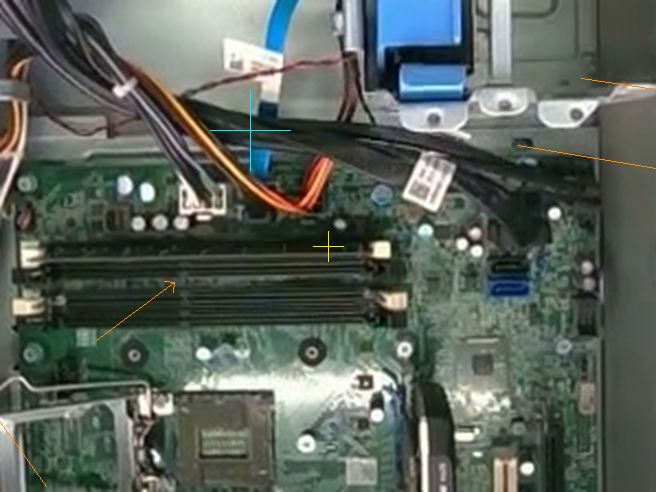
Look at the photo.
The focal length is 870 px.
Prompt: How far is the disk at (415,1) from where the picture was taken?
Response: 0.215 m.

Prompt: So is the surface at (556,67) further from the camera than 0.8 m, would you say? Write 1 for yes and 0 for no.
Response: 0

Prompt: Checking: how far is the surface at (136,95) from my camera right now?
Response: 0.305 m.

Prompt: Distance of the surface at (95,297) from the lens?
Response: 0.366 m.

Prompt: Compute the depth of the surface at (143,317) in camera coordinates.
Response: 0.368 m.

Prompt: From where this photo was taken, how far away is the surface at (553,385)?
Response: 0.367 m.

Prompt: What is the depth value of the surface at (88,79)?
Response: 0.306 m.

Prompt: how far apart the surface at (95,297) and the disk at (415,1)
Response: 0.209 m.

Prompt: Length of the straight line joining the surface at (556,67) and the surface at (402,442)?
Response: 0.168 m.

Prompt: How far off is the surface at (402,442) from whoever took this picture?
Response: 0.347 m.

